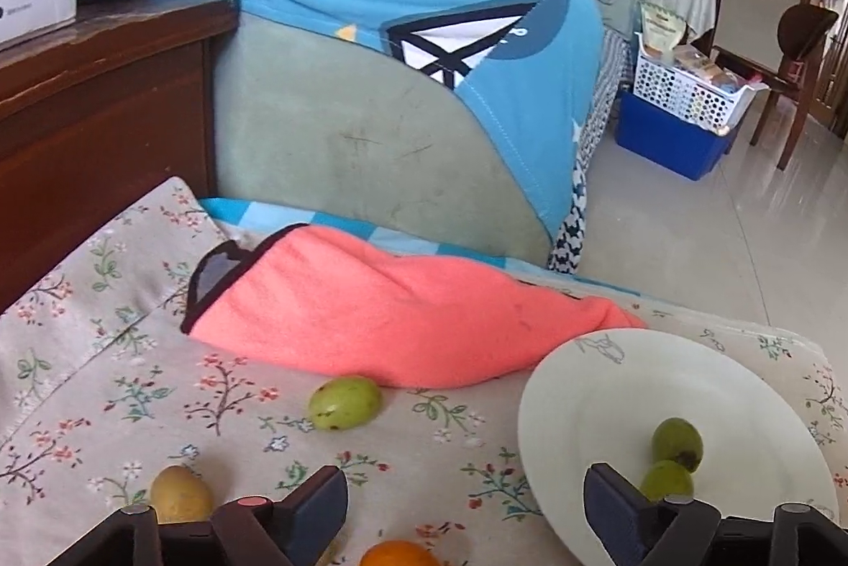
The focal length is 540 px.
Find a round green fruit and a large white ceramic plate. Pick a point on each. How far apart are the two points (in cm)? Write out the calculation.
Round green fruit: at (345, 402), depth: about 25.8 cm
Large white ceramic plate: at (593, 402), depth: about 30.3 cm
Gap in the image plane: about 13.2 cm
Depth gap = 30.3 - 25.8 = 4.5 cm
Total distance = sqrt(gap in the image plane^2 + depth gap^2) = sqrt(13.2^2 + 4.5^2) = 13.9 cm
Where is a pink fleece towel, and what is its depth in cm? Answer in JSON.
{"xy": [321, 301], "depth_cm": 30.6}
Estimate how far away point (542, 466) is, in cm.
25.5
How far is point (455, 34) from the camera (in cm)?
33.5
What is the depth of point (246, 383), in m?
0.280
